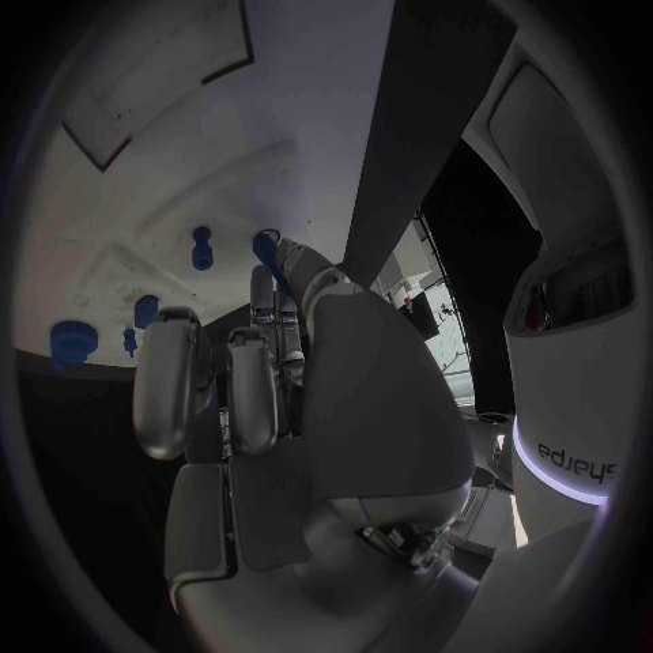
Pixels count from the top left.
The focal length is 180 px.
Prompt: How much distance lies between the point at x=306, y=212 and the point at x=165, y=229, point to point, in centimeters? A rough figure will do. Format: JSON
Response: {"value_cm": 10}

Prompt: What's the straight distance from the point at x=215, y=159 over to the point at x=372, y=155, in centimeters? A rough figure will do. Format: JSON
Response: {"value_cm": 10}

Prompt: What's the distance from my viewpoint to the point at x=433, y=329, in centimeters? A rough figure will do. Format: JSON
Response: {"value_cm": 148}

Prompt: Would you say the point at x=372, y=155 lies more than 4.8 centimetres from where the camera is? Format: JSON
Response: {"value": true}

